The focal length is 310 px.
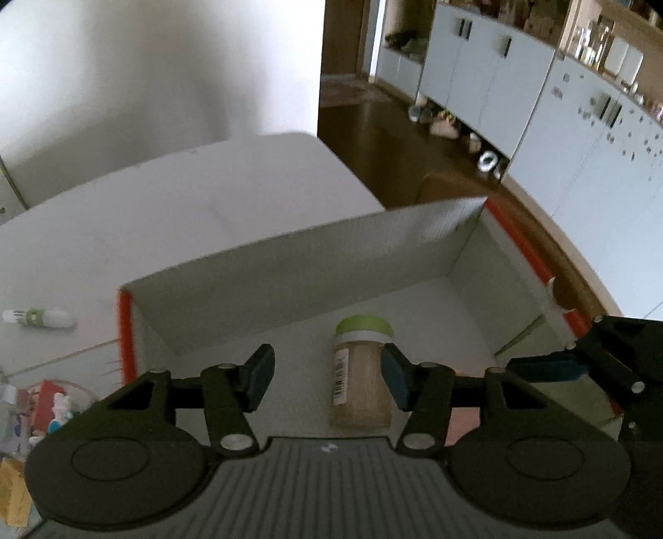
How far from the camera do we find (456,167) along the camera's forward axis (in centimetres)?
171.0

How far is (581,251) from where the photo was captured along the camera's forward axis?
1259 millimetres

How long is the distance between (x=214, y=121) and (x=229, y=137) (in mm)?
97

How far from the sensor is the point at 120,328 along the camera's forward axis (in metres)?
0.144

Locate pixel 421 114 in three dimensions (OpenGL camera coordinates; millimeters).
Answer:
(670, 1196, -1971)

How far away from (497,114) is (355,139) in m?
0.898

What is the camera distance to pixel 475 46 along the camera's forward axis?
52.43 inches

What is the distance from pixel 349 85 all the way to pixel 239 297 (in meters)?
2.630

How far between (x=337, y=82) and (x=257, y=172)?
243.7 cm

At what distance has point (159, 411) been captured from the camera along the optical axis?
0.215 ft

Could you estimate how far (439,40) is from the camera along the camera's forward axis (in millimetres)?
1541

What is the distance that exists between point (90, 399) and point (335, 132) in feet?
6.301

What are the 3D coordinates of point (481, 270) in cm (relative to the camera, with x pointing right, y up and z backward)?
(13.4, 0.8, -25.1)

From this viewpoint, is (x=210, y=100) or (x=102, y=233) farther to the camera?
(x=210, y=100)

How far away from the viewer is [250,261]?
0.189 metres

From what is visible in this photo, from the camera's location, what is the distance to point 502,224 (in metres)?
0.217

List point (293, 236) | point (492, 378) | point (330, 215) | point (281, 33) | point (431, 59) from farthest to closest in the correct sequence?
point (431, 59) > point (281, 33) > point (330, 215) > point (293, 236) > point (492, 378)

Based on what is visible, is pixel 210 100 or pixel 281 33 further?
pixel 210 100

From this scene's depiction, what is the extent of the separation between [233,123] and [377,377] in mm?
1068

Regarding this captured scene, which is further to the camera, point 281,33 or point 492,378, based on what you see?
point 281,33

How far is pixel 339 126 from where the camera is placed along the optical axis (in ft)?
6.097

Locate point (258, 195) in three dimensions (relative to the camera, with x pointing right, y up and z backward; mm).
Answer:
(-85, 101, -363)

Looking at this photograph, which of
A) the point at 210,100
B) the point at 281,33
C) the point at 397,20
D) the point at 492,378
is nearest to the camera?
the point at 492,378
